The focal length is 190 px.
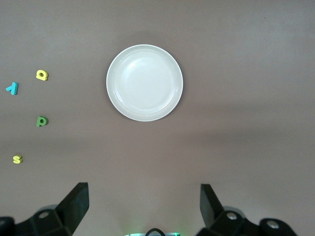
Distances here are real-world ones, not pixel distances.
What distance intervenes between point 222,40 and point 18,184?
2.422 ft

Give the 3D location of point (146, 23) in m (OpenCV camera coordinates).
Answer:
(-0.030, -0.240, 0.476)

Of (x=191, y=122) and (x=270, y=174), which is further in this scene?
(x=270, y=174)

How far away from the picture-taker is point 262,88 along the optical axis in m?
0.52

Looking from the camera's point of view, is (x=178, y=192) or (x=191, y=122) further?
(x=178, y=192)

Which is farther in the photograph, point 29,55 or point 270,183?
point 270,183

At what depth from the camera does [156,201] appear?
0.62 meters

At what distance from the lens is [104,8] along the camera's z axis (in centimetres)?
46.5

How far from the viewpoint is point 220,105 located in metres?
0.54

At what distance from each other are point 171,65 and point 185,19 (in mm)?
120

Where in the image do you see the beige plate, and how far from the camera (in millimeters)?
(144,82), 511 millimeters

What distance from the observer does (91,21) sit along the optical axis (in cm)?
47.2

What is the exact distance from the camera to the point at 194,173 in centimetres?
59.0

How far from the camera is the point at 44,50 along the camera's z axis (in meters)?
0.49

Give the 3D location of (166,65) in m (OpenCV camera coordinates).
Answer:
(0.020, -0.138, 0.494)

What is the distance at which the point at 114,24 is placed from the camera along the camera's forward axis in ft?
1.56

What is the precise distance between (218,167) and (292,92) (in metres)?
0.30

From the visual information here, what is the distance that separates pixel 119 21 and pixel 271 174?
629mm
